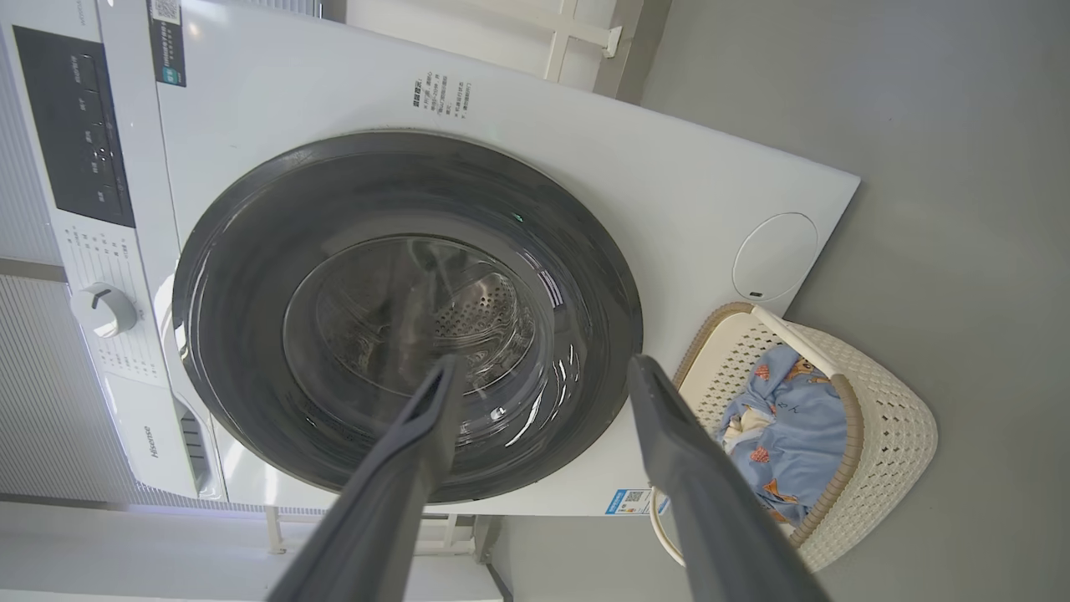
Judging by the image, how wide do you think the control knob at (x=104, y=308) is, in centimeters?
5.3 cm
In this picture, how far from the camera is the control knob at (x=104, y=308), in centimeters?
36.7 cm
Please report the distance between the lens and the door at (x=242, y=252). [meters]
0.349 m
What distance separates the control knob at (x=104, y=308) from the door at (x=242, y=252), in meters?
0.155 m
